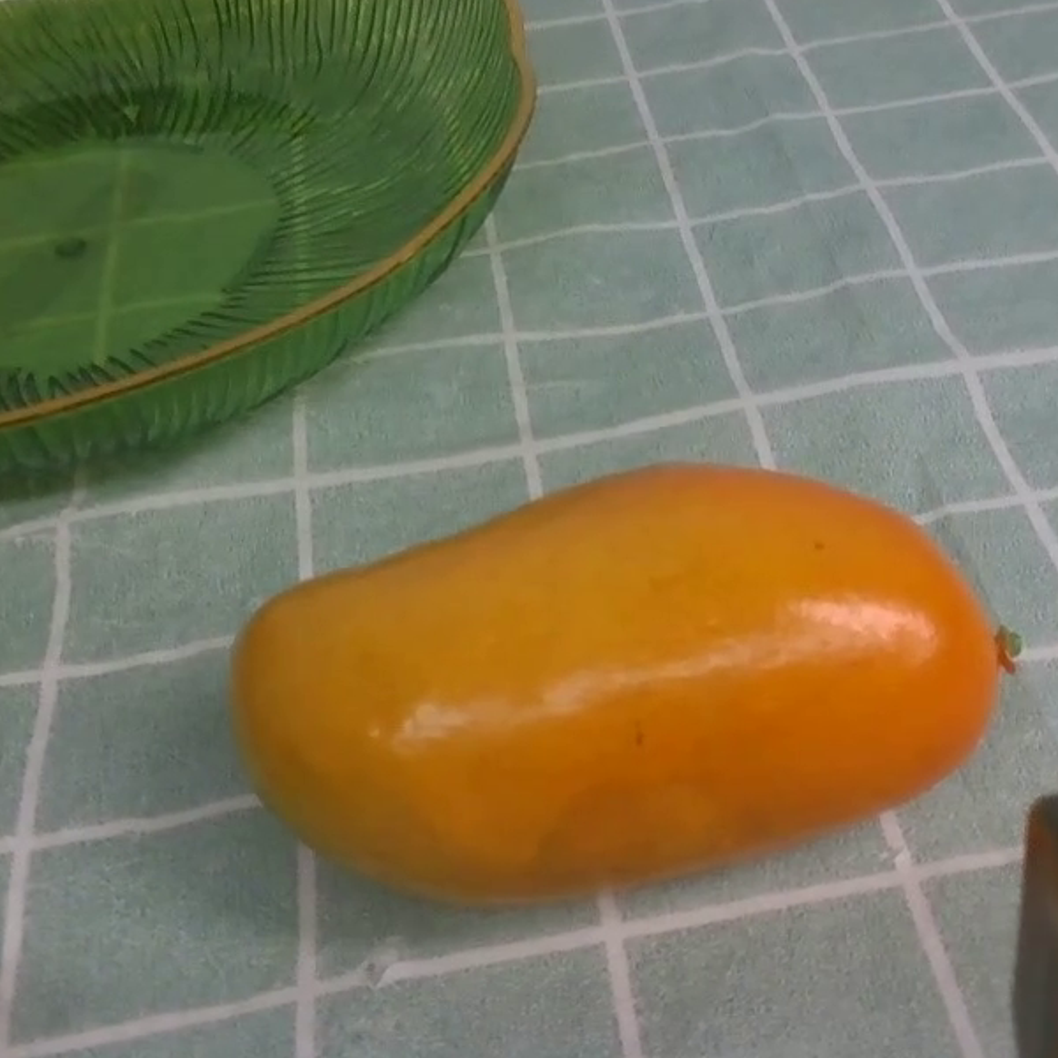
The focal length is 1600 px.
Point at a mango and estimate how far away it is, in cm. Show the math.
Position in the image: (582, 702)
Endpoints: (259, 796), (964, 580)
Span in the image = sqrt((964 - 259)**2 + (796 - 580)**2) = 737 px
Actual span ~ 11.2 cm
Depth = focal length * actual span / span in the image = 1600 * 11.2 / 737 = 24.3 cm
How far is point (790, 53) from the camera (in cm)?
46.0
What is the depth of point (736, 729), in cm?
22.8
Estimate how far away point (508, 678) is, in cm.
22.8
